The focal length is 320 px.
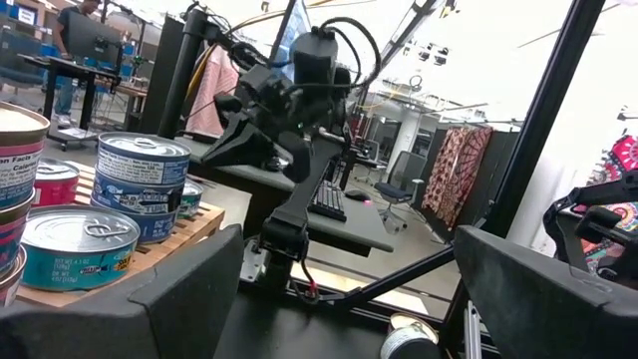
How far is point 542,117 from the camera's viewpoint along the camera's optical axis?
20.57 inches

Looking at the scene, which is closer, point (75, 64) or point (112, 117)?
point (75, 64)

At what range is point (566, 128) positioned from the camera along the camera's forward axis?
347.0cm

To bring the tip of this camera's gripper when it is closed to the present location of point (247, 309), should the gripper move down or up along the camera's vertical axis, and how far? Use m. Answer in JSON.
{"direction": "down", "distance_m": 0.197}

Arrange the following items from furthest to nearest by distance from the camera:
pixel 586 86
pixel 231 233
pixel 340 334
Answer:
pixel 586 86, pixel 340 334, pixel 231 233

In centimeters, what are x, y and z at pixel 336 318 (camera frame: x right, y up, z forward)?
(2.7, -25.1, 59.5)

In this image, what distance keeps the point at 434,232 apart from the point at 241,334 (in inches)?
170.92

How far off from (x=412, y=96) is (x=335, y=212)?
4.605m

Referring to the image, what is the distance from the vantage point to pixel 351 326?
1.917ft

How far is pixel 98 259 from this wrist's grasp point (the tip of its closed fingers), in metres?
0.221

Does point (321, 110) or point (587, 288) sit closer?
point (587, 288)

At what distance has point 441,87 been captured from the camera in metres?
4.997

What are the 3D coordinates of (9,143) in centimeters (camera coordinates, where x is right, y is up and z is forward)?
(-14.2, 1.8, 14.6)

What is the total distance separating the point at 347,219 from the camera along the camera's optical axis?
102.8 cm

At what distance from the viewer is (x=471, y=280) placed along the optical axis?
9.6cm

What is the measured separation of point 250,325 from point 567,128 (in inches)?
162.73

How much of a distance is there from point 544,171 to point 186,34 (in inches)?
154.81

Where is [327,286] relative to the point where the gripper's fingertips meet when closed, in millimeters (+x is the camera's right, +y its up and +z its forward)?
(2, -195, 556)

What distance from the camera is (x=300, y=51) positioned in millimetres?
399

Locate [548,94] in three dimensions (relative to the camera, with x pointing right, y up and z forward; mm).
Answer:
(365, 142, 514)

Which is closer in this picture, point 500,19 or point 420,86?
point 500,19

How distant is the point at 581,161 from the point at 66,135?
5.440m

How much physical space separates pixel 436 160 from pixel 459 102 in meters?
0.950

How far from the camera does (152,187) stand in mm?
312

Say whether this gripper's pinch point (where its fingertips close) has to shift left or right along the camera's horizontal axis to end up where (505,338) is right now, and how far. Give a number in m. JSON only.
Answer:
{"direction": "right", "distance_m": 0.037}

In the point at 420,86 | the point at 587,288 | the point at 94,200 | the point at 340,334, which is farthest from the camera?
the point at 420,86

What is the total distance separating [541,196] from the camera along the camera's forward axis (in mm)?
3555
